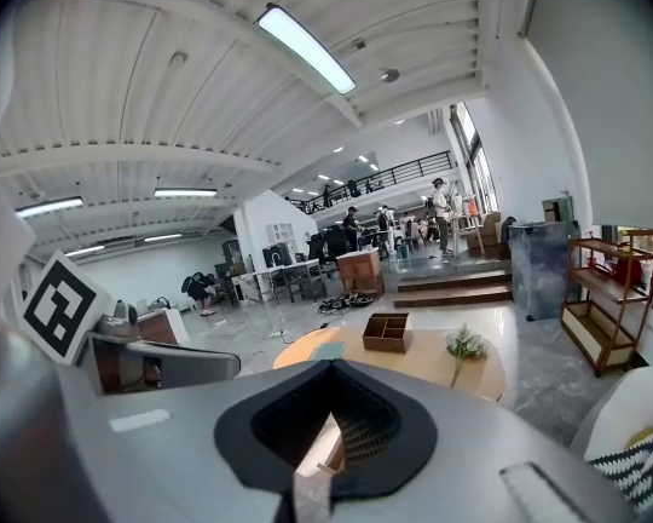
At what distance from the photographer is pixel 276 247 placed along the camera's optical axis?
4451mm

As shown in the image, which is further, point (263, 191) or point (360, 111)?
point (263, 191)

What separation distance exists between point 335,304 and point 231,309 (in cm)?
298.4

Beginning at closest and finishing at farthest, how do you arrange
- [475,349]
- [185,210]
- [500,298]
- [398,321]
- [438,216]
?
1. [475,349]
2. [398,321]
3. [500,298]
4. [438,216]
5. [185,210]

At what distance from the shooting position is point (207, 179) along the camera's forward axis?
3.039 m

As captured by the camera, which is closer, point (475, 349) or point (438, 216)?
point (475, 349)

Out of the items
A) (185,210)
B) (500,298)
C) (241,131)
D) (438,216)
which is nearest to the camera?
(500,298)

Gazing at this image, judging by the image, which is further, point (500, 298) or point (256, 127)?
point (256, 127)

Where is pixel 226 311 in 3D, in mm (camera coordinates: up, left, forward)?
(-1218, 2469, 4083)

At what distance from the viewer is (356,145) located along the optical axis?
4.532 metres

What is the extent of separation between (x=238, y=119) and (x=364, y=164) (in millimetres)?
4214

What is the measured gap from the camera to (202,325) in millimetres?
3357

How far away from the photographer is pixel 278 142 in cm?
266.4

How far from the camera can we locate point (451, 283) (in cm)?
202.3

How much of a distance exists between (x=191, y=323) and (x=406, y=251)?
5478 millimetres

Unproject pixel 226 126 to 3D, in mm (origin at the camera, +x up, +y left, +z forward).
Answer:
(1797, 1329, 1947)

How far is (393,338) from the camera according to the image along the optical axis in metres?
0.679

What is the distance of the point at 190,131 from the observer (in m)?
1.755

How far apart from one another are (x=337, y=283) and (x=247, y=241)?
2.851 m

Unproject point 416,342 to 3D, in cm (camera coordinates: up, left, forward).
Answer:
(-35.5, -39.8, 70.9)

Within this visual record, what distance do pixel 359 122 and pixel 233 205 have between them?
3678 millimetres

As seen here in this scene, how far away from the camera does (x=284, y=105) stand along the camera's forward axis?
6.154 feet

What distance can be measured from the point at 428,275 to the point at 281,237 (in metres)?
4.216
